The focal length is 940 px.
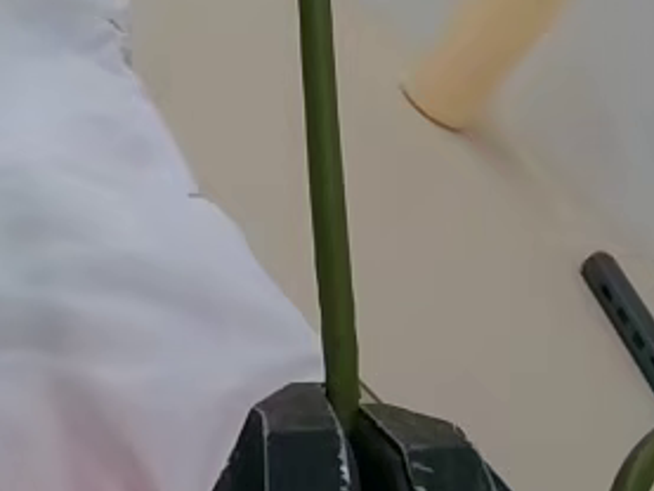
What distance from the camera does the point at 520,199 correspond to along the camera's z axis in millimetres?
631

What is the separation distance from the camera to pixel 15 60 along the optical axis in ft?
1.20

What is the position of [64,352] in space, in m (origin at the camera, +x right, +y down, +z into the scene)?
(-0.077, 0.031, 0.272)

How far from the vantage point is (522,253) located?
22.37 inches

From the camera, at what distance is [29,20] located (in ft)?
1.26

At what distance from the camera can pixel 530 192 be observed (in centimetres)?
65.0

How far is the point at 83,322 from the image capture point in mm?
286

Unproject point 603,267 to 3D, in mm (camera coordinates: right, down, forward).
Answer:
(163, 14, 571)

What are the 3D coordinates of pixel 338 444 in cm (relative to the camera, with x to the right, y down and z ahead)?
(0.1, 1.6, 7.5)

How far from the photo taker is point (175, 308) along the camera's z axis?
0.32 m

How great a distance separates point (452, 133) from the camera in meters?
0.65

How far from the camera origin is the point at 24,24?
0.38 meters

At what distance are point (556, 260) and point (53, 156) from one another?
342mm
